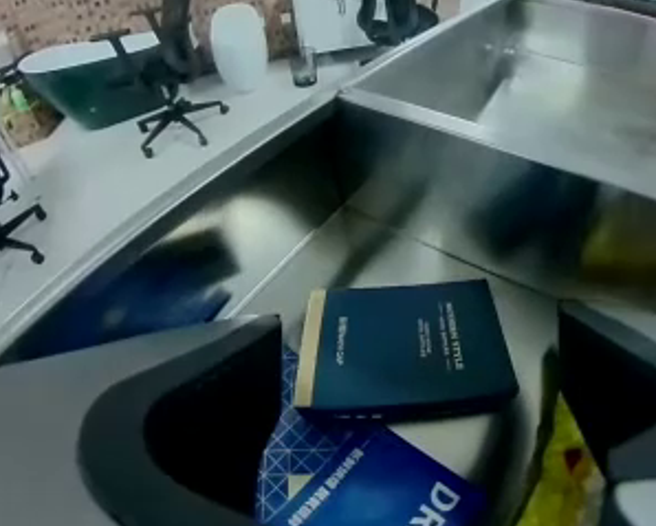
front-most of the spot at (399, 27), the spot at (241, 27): The spot at (399, 27)
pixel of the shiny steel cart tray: (593, 91)
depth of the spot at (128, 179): 2.01 meters
